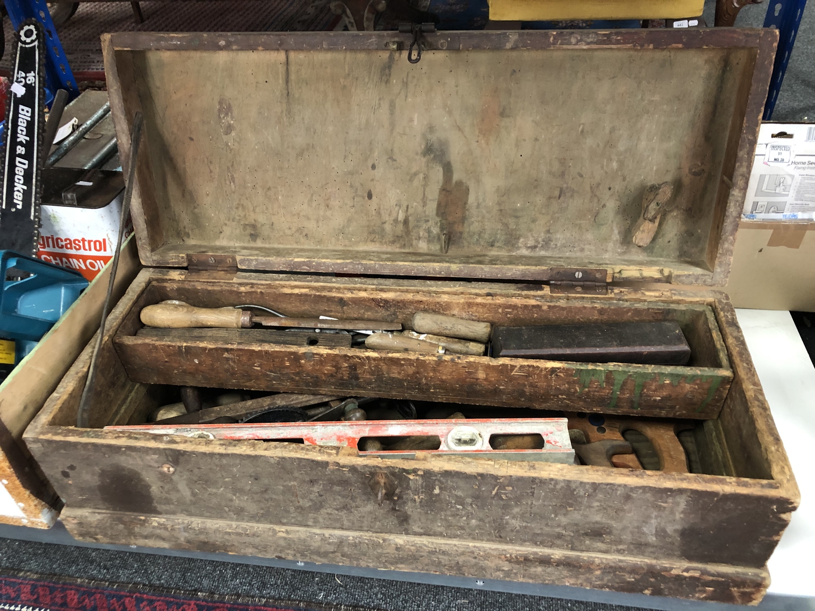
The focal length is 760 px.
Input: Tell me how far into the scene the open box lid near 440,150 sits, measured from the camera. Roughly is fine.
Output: From the lens, the open box lid near 440,150 is about 106cm away.
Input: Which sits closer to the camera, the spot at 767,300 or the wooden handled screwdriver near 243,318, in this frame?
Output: Of the spot at 767,300 and the wooden handled screwdriver near 243,318, the shallower in depth is the wooden handled screwdriver near 243,318.
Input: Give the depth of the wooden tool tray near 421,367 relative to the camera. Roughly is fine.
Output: The camera sees the wooden tool tray near 421,367 at a depth of 99cm.
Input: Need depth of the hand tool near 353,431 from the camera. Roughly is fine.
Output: The range from the camera to the hand tool near 353,431 is 95cm.
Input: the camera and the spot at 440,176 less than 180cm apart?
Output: yes
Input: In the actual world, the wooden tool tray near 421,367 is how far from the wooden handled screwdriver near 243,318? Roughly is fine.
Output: Measured point to point, the wooden tool tray near 421,367 and the wooden handled screwdriver near 243,318 are 27cm apart.
